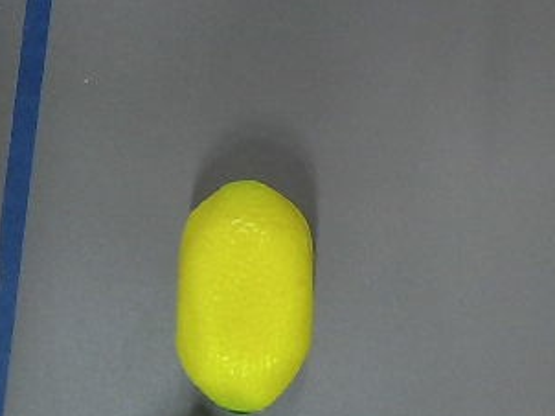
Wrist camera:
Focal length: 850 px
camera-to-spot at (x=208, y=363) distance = 31.0 centimeters
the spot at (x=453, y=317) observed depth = 35.5 centimeters
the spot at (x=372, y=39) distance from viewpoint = 34.2 centimeters
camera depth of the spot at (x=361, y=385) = 35.7 centimeters
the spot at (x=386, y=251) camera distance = 35.2 centimeters
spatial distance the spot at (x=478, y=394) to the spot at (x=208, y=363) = 12.0 centimeters
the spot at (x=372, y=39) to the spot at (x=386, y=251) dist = 8.7 centimeters
